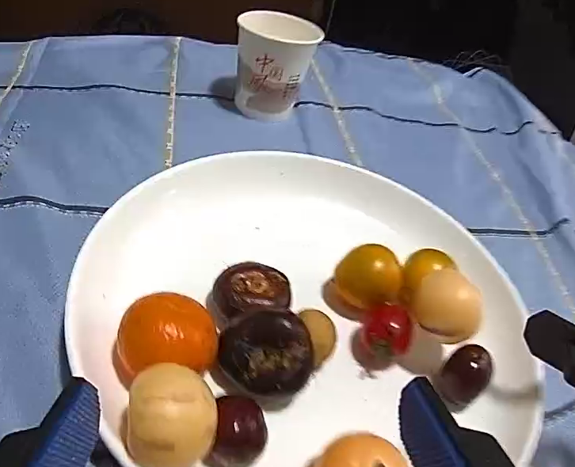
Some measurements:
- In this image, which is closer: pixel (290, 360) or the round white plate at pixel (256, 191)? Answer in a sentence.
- Pixel (290, 360) is nearer the lens.
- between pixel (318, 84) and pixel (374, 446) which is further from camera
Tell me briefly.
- Farther: pixel (318, 84)
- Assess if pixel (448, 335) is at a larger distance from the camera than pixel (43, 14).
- no
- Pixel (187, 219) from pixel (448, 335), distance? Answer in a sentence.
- The distance is about 164 mm.
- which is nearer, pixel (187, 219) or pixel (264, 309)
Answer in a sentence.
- Pixel (264, 309) sits closer.
